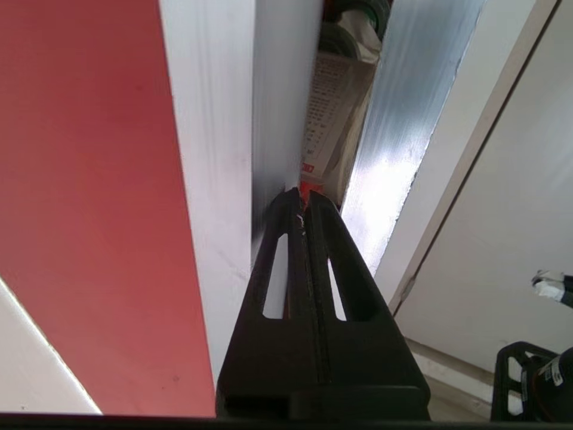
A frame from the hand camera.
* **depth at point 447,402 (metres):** 1.4
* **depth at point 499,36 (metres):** 0.7
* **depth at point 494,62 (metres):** 0.7
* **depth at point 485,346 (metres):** 1.2
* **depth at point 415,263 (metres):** 1.1
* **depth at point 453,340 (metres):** 1.3
